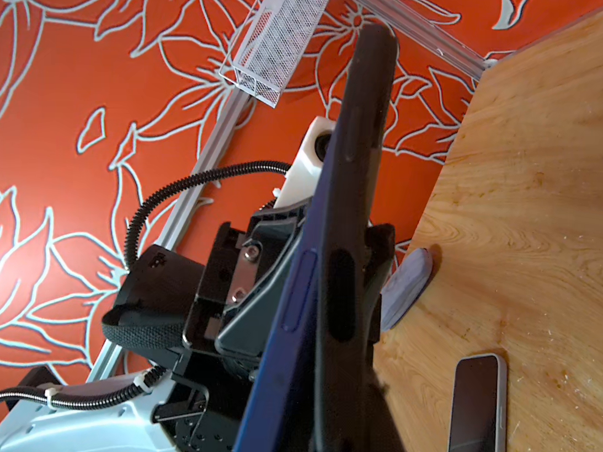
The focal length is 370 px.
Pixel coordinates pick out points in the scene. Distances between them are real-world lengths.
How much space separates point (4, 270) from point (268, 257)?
72.8 cm

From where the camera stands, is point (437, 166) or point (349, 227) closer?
point (349, 227)

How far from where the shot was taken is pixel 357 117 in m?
0.093

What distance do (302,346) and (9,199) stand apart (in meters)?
0.813

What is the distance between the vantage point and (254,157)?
0.745 m

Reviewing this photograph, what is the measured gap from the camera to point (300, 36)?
0.620 metres

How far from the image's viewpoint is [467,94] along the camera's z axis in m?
0.767

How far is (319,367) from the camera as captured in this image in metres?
0.072

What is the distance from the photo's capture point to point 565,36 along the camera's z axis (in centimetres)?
49.0

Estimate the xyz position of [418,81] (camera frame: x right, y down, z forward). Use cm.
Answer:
(25.6, -29.6, 75.7)

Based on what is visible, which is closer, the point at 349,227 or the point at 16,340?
the point at 349,227

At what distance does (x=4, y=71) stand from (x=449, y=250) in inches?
32.12

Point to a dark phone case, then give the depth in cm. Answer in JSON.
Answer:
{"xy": [362, 141], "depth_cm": 9.0}

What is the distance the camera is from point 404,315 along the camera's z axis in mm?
641

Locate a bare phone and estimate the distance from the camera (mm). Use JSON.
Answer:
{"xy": [474, 431], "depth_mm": 390}

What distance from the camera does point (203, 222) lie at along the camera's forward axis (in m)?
0.751

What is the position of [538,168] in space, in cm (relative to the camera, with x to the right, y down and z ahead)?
(30.9, -7.0, 44.7)

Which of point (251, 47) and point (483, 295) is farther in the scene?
point (251, 47)

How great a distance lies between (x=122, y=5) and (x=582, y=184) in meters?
0.793
